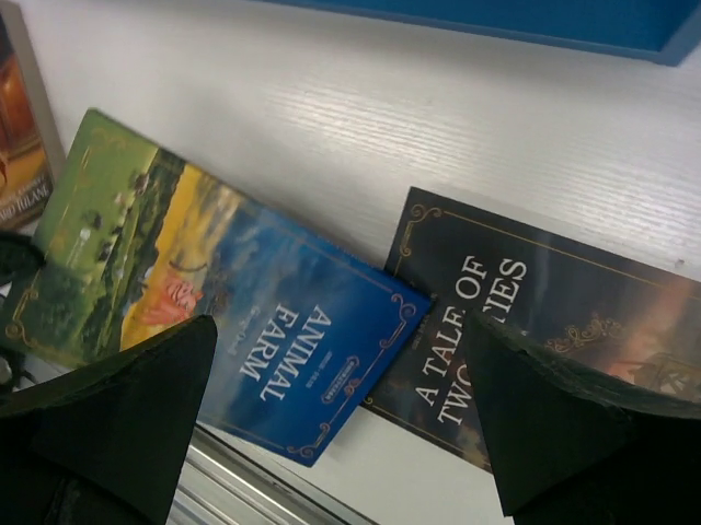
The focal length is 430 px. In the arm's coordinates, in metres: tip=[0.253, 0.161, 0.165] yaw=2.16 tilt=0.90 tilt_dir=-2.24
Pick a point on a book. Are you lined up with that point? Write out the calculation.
Book: at (149, 243)
Spot straight below the gripper: (413, 292)
Error right in the image ≈ -0.133 m
Error up in the image ≈ 0.030 m
Image right, in the arm's axes = (cos(yaw), sin(yaw)) = (cos(2.16), sin(2.16)) = (-0.556, 0.831)
Image up, in the arm's axes = (-sin(yaw), cos(yaw)) = (-0.831, -0.556)
Move = error right · image right + error up · image up = -0.133 · (-0.556, 0.831) + 0.030 · (-0.831, -0.556) = (0.049, -0.127) m
Goal = tip + move = (0.253, 0.161) + (0.049, -0.127) = (0.302, 0.034) m
Length of the move = √(0.049² + (-0.127)²) = 0.136 m
Lined up (within 0.02 m)? 0.136 ≥ 0.02, so no
